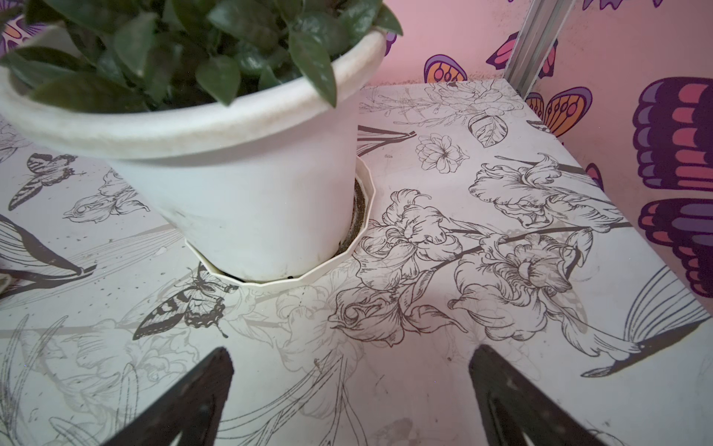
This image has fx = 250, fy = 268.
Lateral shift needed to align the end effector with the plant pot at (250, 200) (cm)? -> Approximately 4.7 cm left.
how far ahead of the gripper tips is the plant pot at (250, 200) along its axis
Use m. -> 0.043 m.
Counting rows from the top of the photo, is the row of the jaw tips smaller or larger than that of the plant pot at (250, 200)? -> The row number is larger for the jaw tips.
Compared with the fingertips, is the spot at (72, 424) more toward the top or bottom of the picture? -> The spot at (72, 424) is nearer the bottom of the picture than the fingertips.
